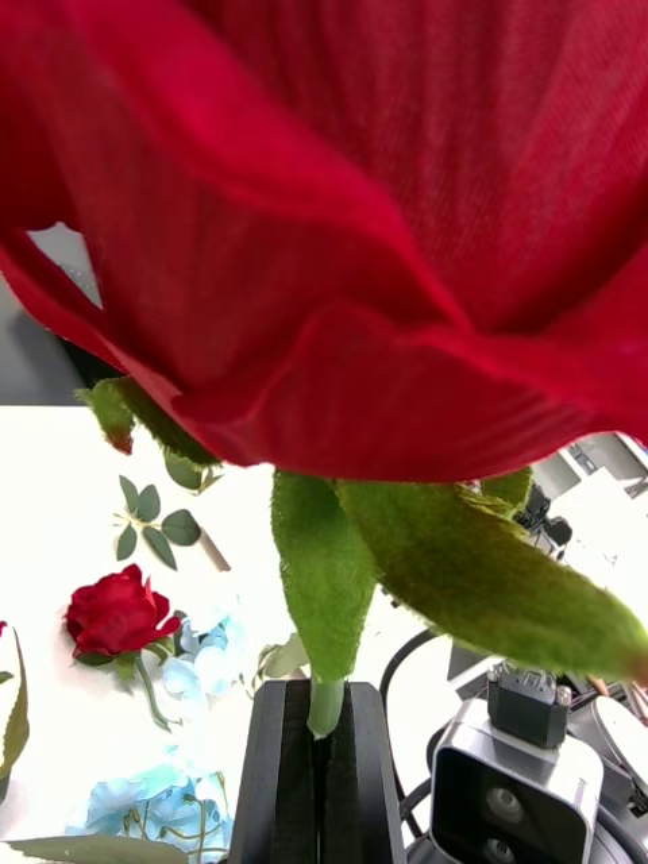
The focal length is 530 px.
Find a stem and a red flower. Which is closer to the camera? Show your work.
Stem: at (141, 667), depth ≈ 46.0 cm
Red flower: at (115, 613), depth ≈ 41.1 cm
Depths: 41.1 < 46.0
Closer: red flower
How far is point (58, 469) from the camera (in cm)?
54.4
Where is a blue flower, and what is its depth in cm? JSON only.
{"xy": [162, 802], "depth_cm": 31.9}
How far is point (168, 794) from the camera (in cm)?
31.9
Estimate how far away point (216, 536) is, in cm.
64.1
